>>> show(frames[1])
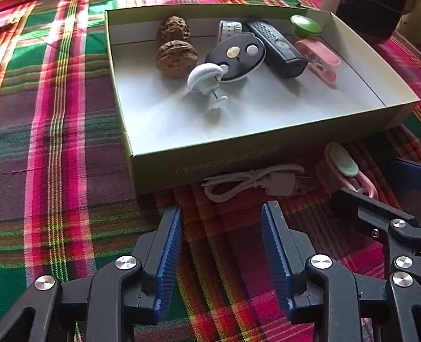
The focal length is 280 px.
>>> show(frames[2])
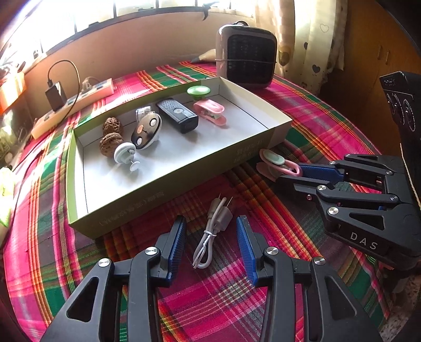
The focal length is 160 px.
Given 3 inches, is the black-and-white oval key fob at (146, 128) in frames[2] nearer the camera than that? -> No.
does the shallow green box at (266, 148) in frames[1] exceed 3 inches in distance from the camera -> Yes.
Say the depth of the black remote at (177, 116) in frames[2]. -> About 6.9 inches from the camera.
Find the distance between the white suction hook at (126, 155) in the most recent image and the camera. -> That's 5.7 inches.
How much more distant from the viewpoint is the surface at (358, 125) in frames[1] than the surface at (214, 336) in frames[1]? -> The gap is 2.3 inches.
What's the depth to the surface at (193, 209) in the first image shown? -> 5.6 inches, roughly.
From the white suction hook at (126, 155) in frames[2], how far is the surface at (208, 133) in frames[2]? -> Around 3.9 inches, point to point.
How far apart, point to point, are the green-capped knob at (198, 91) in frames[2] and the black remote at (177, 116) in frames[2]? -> Approximately 2.2 inches.
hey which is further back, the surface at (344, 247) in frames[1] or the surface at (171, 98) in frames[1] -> I'd go with the surface at (171, 98) in frames[1].
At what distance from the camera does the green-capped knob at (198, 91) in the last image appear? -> Looks like 7.8 inches.
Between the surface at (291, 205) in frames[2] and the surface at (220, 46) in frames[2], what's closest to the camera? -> The surface at (291, 205) in frames[2] is nearer.
